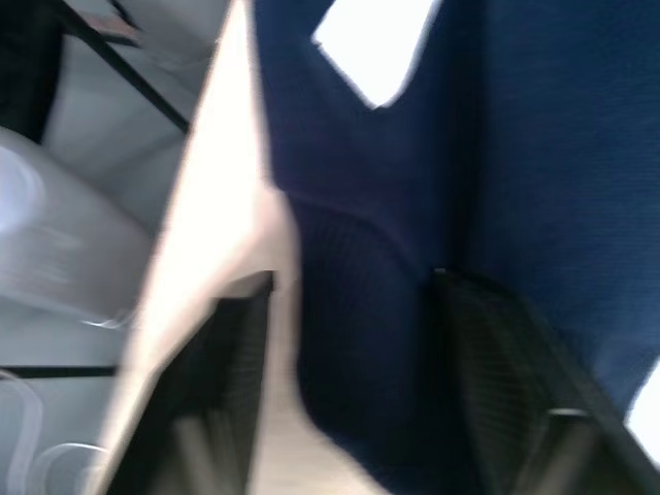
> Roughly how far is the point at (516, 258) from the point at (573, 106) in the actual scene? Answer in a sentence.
The distance from the point at (516, 258) to the point at (573, 106) is 1.3 inches.
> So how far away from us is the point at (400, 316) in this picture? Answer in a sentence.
Looking through the camera, the point at (400, 316) is about 3.4 inches away.
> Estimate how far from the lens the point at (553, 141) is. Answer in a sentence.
In camera coordinates, the point at (553, 141) has a depth of 3.2 inches.
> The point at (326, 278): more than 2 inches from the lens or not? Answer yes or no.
Yes.
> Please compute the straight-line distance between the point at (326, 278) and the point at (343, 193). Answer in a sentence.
A straight line from the point at (326, 278) to the point at (343, 193) would be 0.8 inches long.
